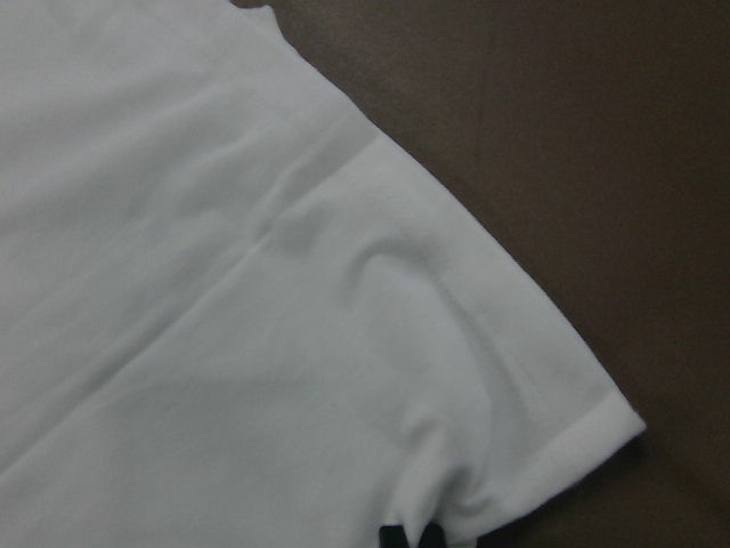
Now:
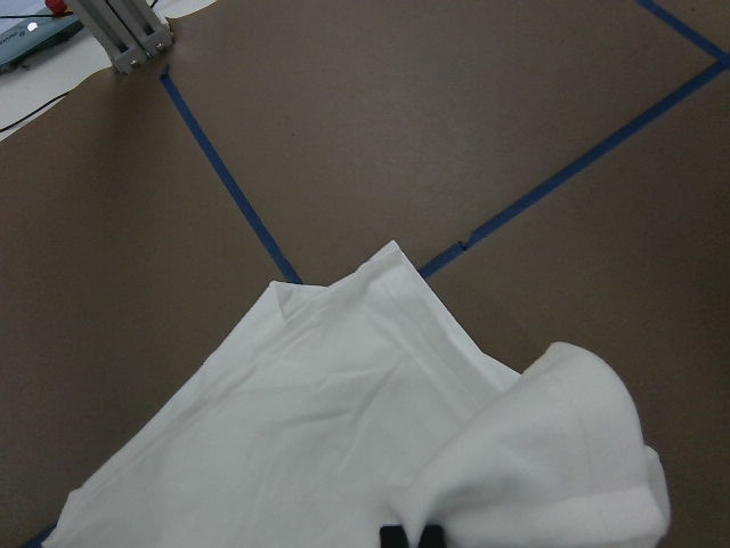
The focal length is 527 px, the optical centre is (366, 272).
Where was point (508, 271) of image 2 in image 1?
out of view
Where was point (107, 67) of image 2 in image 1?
out of view
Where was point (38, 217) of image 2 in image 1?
out of view
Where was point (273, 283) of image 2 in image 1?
out of view
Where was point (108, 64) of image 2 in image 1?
out of view
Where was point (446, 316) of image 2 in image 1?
out of view
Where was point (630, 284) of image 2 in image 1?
out of view
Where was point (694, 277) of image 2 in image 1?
out of view
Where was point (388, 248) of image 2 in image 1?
out of view
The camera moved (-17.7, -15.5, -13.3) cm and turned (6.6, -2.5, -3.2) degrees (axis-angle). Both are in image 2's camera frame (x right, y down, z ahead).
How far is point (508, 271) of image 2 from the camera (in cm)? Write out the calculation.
Same point in image 1: out of view, so can't triangulate
Depth by eye ≈ 39.9 cm
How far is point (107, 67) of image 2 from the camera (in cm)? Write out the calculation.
Same point in image 1: out of view, so can't triangulate
Depth by eye ≈ 57.4 cm
